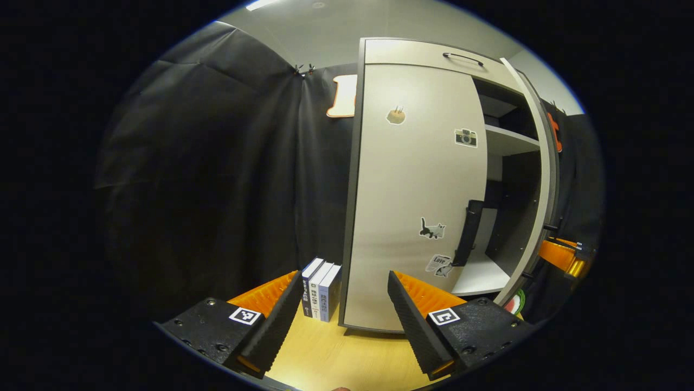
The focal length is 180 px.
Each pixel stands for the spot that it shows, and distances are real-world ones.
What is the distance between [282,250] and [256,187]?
37.4 cm

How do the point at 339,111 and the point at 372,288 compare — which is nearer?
the point at 372,288

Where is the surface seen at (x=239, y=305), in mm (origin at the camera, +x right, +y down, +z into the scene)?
(-67, 76, 72)

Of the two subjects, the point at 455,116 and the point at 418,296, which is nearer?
the point at 418,296

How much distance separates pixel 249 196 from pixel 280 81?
0.604 m

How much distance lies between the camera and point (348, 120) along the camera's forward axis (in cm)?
73.2

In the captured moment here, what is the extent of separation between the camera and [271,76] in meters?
0.519

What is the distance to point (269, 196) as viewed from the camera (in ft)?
2.213

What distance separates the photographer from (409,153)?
11.18 inches

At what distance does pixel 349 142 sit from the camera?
744 millimetres

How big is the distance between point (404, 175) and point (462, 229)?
15.2cm

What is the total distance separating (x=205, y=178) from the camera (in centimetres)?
37.1

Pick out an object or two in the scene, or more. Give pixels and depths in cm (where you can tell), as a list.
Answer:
- pale floor panel [480,274]: 37.3 cm
- wooden tabletop [336,358]
- shelf [509,142]
- cat sticker [432,229]: 29.0 cm
- cabinet [417,54]

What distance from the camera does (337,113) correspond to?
72.7cm

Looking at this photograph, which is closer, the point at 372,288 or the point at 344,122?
the point at 372,288

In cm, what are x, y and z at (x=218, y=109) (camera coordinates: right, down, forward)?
(-38.7, -30.1, 34.3)

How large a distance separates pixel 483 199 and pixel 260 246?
0.756 m

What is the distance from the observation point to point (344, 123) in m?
0.739
